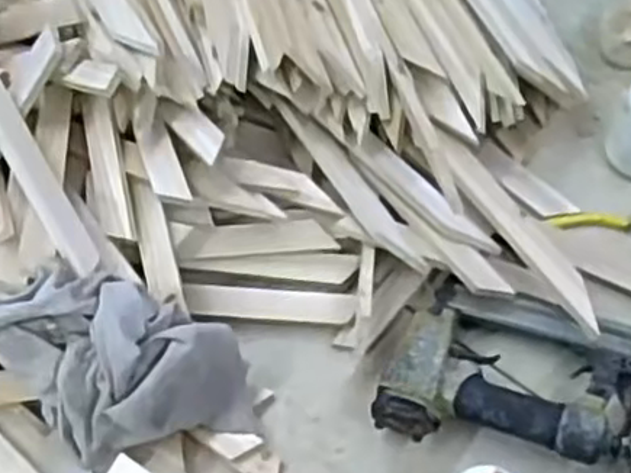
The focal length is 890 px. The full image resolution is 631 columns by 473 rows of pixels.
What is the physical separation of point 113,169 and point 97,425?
0.215 metres

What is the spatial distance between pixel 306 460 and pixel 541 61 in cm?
40.2

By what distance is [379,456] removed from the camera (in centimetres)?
71.6

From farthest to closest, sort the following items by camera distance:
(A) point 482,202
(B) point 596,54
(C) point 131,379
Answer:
(B) point 596,54, (A) point 482,202, (C) point 131,379

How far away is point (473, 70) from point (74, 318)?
0.402m

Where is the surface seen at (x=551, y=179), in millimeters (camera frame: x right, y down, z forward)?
(216, -52, 820)

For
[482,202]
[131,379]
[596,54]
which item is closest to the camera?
[131,379]

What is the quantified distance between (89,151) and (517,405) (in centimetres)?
41.0

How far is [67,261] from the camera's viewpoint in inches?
27.37

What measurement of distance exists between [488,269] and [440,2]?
260 millimetres

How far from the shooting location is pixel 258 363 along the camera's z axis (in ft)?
2.538

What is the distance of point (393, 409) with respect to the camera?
68.9 cm

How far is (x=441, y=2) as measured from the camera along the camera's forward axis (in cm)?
82.6

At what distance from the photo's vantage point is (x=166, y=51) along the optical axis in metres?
0.757

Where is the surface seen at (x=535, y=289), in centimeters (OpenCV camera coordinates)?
(18.0, 4.3, 73.3)

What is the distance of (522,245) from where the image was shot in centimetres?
73.3

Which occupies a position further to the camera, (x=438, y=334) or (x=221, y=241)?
(x=221, y=241)

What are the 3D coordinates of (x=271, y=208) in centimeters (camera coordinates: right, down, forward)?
(-3.7, -2.4, 75.4)

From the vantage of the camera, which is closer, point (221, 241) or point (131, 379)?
point (131, 379)

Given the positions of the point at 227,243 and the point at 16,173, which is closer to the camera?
the point at 16,173

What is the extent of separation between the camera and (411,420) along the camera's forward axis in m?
0.691

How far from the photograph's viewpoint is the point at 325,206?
2.503 ft

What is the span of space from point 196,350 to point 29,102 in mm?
244
